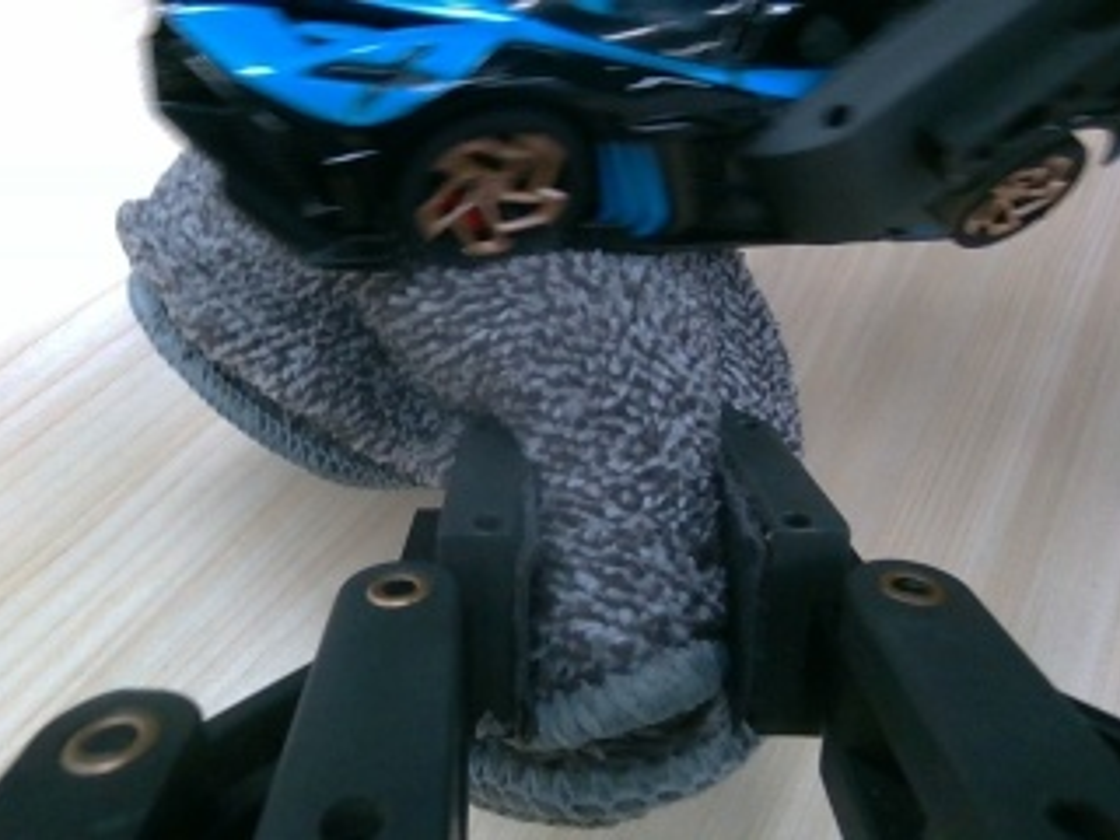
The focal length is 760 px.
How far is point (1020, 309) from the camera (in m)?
0.238
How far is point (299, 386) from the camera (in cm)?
9.9
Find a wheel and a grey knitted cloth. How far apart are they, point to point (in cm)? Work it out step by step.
Wheel: at (495, 194), depth ≈ 8.9 cm
Grey knitted cloth: at (596, 348), depth ≈ 8.6 cm
Offset in the image plane ≈ 2.2 cm
Depth offset = 8.9 − 8.6 = 0.3 cm
Total distance = √(offset in the image plane² + depth offset²) = √(2.2² + 0.3²) = 2.2 cm
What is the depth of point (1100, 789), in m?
0.047
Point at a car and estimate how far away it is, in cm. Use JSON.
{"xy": [421, 131], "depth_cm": 8.1}
